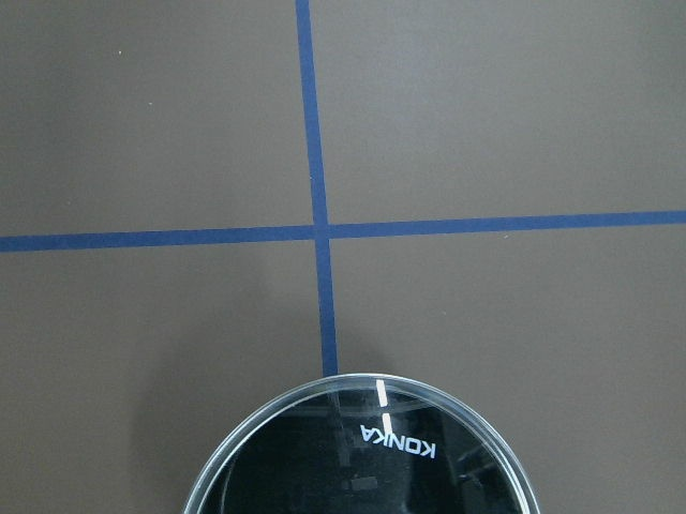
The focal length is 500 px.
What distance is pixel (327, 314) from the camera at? It's 33.4 centimeters away.
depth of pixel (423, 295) Somewhere near 34.4 centimeters.
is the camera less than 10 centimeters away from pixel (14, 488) no
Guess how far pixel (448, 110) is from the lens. About 36.9 centimeters.
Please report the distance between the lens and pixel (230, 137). That's 34.6 centimeters.
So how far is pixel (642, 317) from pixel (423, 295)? The distance is about 16.4 centimeters.
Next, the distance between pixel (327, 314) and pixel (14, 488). About 21.4 centimeters apart.
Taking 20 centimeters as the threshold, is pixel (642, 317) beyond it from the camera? yes
